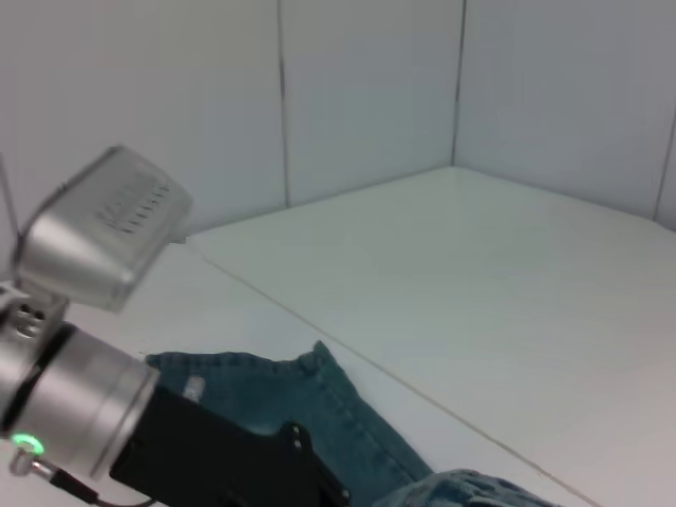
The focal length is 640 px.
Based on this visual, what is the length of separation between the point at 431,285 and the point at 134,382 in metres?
0.489

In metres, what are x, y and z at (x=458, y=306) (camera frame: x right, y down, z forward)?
(0.128, 0.058, 0.718)

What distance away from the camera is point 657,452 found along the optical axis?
50.2 cm

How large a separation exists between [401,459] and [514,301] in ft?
1.020

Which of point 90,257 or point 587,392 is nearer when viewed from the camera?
point 90,257

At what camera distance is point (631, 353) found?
634 millimetres

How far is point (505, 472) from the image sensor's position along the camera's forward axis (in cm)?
48.1

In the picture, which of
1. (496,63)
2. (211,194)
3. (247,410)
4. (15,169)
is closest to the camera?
(247,410)

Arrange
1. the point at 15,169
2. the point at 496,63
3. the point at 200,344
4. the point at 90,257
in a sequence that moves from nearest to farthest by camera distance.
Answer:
the point at 90,257 < the point at 200,344 < the point at 15,169 < the point at 496,63

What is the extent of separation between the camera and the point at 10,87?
72.2cm

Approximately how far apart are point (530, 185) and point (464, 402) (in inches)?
24.75

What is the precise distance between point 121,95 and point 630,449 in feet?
2.217

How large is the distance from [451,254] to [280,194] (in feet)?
0.979

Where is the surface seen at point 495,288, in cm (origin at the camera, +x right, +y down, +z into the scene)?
(17.9, 4.0, 76.0)

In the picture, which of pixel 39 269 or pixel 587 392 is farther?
pixel 587 392

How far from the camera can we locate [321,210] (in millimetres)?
1007

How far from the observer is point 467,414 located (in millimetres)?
543

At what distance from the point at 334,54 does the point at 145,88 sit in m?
0.296

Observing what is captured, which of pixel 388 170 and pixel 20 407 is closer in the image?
pixel 20 407

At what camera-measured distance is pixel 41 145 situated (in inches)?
30.03

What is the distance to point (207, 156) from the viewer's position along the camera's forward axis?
0.898 m

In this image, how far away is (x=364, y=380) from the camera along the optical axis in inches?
23.16

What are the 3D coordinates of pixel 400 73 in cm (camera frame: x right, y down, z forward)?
(9.3, -30.0, 105.8)
